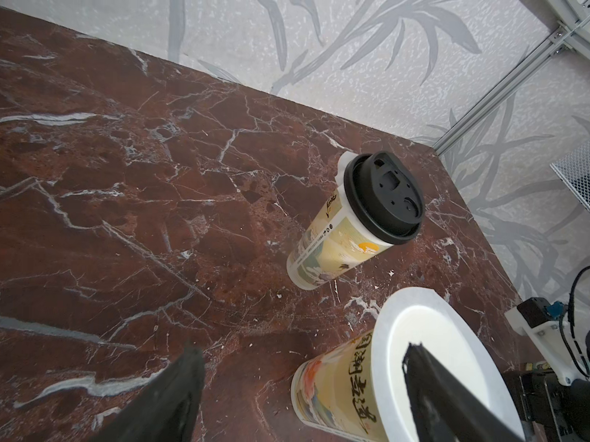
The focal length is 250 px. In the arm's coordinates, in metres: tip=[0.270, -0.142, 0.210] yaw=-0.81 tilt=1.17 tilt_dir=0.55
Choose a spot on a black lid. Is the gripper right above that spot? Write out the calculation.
Black lid: pixel (384, 195)
Going straight down, the gripper lands at: (207, 396)
Offset right in the picture ≈ 0.085 m
Offset up in the picture ≈ 0.127 m
Picture right, in the arm's axes = (cos(yaw), sin(yaw)) = (cos(-0.81), sin(-0.81)) = (0.689, -0.724)
Picture up, in the arm's axes = (-sin(yaw), cos(yaw)) = (0.724, 0.689)
Move = offset right × picture right + offset up × picture up = 0.085 × (0.689, -0.724) + 0.127 × (0.724, 0.689) = (0.151, 0.026) m
New position = tip + move = (0.270, -0.142) + (0.151, 0.026) = (0.421, -0.116) m
Length of the move = √(0.151² + 0.026²) = 0.153 m
Lined up (within 0.02 m)? 0.153 ≥ 0.02, so no
